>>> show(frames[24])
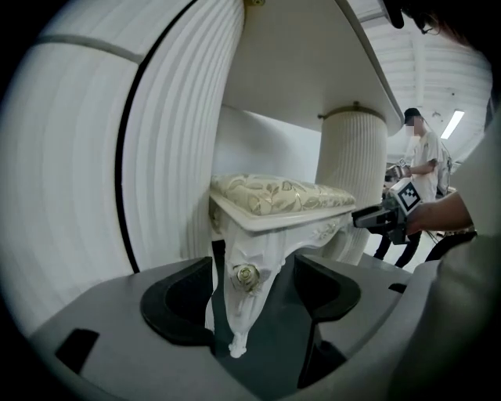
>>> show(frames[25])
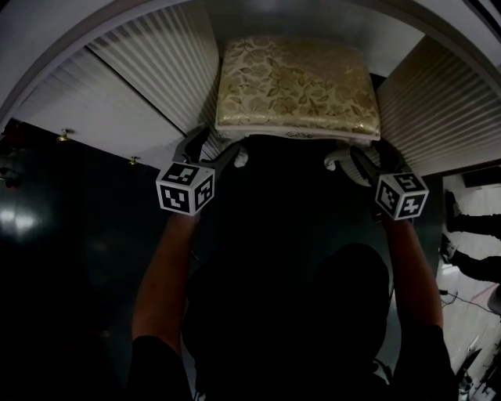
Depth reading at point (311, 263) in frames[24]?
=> 66 millimetres.
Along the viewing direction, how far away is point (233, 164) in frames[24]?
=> 583 millimetres.
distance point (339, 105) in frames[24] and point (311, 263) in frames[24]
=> 526 millimetres.
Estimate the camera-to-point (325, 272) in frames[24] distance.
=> 52 millimetres.
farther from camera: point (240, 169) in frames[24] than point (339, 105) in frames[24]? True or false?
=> True.
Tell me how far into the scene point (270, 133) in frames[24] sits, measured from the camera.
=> 596 millimetres.
